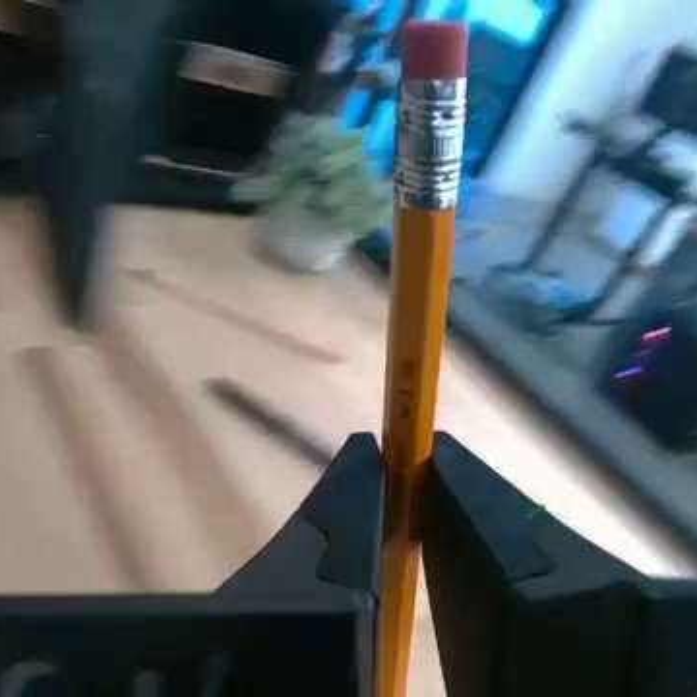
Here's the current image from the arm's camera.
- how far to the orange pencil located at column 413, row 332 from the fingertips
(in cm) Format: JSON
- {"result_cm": 3.1}
